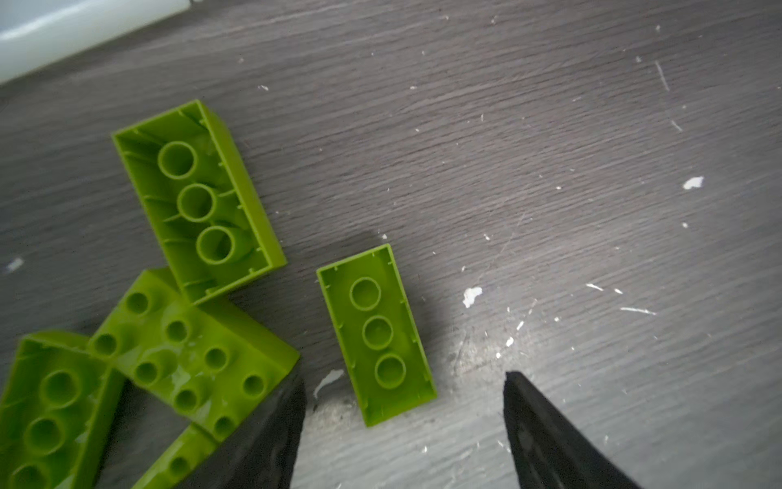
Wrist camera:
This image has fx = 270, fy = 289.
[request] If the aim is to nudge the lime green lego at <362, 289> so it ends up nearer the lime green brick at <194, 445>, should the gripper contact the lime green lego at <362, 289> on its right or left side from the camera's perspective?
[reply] Right.
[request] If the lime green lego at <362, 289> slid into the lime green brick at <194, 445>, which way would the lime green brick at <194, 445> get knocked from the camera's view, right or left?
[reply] Left.
